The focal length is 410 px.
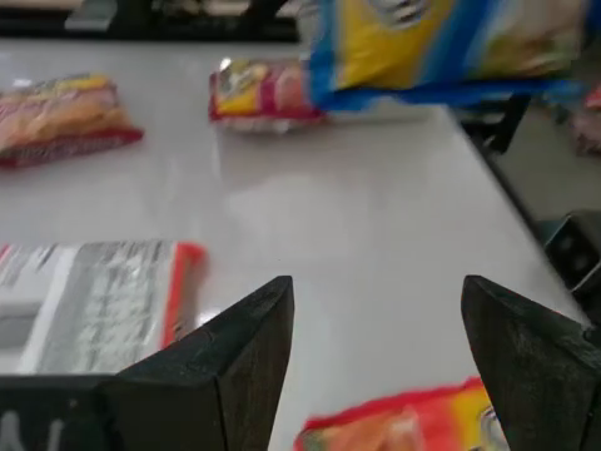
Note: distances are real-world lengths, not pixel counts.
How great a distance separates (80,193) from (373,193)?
0.773 ft

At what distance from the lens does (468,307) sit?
99mm

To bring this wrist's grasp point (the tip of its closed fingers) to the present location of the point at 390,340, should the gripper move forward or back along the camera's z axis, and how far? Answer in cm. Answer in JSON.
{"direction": "forward", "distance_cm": 13.5}

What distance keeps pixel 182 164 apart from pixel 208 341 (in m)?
0.317

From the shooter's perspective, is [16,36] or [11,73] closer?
[11,73]

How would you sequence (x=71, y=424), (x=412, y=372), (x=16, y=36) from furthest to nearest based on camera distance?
(x=16, y=36), (x=412, y=372), (x=71, y=424)

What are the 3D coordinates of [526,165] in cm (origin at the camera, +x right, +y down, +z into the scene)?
(101.5, -26.8, 172.1)

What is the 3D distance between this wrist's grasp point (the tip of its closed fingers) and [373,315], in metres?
0.155

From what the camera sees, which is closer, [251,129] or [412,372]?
[412,372]

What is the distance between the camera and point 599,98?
6.449 ft

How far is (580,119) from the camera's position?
6.123 feet

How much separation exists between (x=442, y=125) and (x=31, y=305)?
382mm

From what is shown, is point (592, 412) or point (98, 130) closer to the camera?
point (592, 412)

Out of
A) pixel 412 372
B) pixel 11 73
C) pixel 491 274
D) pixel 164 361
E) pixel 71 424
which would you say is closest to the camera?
pixel 71 424

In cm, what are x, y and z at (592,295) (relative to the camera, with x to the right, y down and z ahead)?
(19.8, 4.7, 25.3)

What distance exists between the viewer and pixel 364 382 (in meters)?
0.224

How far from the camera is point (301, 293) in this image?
0.881ft

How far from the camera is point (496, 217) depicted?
320 millimetres

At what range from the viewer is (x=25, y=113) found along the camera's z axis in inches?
14.03

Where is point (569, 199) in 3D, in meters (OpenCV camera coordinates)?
(1.107, -0.106, 1.558)

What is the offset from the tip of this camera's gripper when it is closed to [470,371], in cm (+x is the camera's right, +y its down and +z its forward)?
(7.7, 6.5, 11.8)

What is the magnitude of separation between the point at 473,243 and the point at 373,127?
17.7 centimetres

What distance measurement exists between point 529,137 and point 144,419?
222.8cm

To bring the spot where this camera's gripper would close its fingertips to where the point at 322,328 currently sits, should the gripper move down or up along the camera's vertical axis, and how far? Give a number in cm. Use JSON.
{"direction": "down", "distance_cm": 4.4}

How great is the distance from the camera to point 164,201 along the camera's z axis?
33.4cm

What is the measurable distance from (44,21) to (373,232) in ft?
1.676

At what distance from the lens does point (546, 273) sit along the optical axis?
0.276 metres
